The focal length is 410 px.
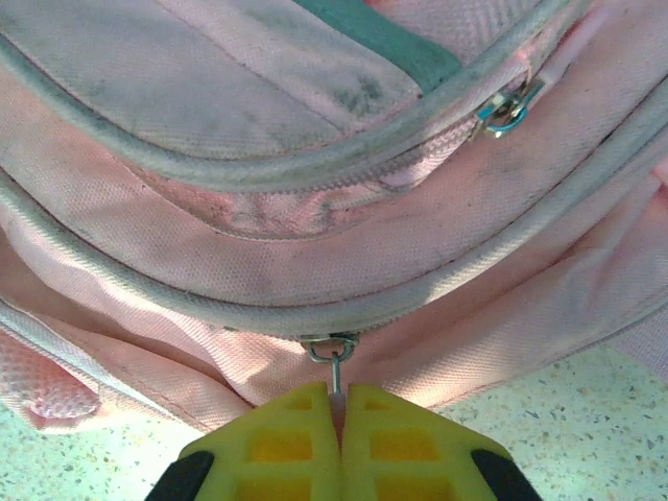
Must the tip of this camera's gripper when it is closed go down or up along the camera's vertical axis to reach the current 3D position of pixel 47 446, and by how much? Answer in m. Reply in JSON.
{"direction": "down", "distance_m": 0.062}

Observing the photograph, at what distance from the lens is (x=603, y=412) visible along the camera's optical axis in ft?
0.54

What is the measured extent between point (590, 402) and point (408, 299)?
0.406 feet

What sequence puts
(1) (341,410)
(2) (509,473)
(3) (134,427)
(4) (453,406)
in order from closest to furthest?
1. (2) (509,473)
2. (1) (341,410)
3. (4) (453,406)
4. (3) (134,427)

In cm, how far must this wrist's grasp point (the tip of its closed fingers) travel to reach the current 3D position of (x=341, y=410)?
1.3

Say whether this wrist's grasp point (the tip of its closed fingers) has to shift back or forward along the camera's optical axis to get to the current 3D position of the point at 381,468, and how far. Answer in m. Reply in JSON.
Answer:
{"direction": "back", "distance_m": 0.032}

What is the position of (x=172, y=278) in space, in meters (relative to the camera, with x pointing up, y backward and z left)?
(-0.006, -0.098, 0.039)

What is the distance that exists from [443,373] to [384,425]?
5.3 centimetres

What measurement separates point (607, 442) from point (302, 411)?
6.02 inches

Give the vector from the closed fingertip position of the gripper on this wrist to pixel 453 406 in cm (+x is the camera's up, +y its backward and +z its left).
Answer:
(-3.1, -8.3, -4.9)

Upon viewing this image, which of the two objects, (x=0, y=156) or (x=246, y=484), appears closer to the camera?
(x=246, y=484)

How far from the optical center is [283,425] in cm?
7.2

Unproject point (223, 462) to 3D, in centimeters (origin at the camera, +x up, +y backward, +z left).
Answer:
(-3.1, -6.1, 1.7)

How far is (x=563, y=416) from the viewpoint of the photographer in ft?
0.55

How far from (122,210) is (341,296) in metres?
0.06

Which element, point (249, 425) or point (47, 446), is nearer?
point (249, 425)

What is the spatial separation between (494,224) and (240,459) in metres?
0.07

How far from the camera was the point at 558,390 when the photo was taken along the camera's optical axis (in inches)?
6.69

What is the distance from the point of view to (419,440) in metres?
0.07

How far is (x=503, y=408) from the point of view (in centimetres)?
17.2

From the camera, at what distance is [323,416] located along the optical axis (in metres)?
0.07

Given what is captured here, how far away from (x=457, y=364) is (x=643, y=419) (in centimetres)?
10.4

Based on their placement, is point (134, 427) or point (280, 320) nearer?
point (280, 320)

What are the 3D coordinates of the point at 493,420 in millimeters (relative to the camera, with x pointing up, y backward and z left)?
(-70, -172, -67)

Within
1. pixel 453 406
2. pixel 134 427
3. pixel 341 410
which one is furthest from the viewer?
pixel 134 427

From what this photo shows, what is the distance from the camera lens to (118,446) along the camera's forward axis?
19.7 cm

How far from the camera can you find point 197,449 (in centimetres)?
6.4
